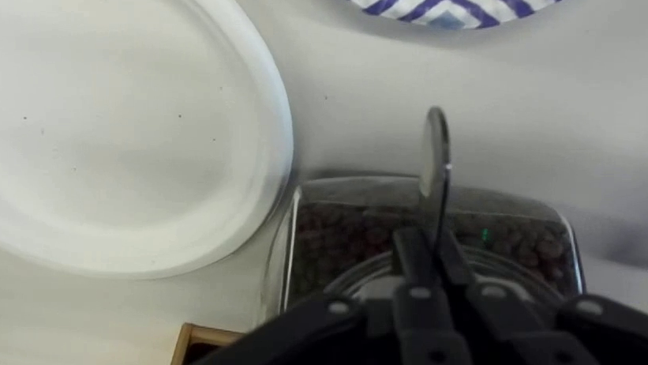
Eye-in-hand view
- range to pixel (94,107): 312 mm.
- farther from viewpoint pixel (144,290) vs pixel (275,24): Pixel (144,290).
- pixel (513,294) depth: 128 mm.
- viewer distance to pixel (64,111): 314 mm.
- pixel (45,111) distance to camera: 315 mm.
